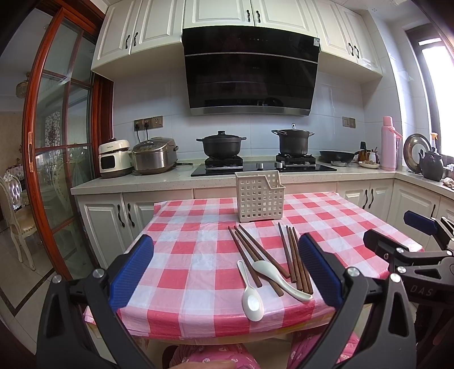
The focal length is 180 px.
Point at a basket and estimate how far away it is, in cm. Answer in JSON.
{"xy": [260, 191], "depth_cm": 51.5}
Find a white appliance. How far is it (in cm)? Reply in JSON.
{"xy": [115, 163], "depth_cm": 94.4}
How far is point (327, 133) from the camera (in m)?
1.304
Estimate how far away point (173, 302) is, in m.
0.244
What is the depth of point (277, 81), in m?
1.003
